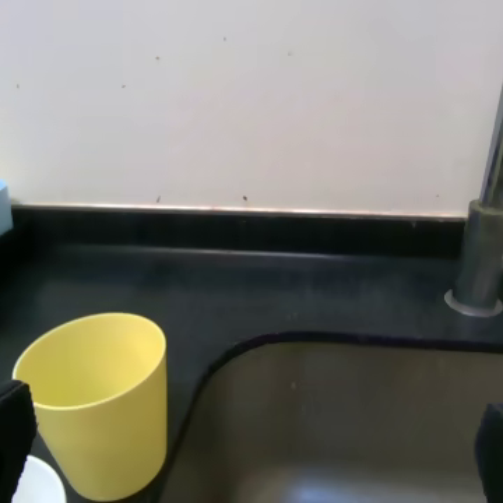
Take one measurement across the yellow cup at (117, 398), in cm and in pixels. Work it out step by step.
Actual span: about 6.8 cm
Opposite edges: (43, 435), (166, 375)
Apparent span = sqrt((166 - 43)^2 + (435 - 375)^2) = 137 px
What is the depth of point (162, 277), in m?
0.478
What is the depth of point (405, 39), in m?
0.429
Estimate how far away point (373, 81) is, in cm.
44.7
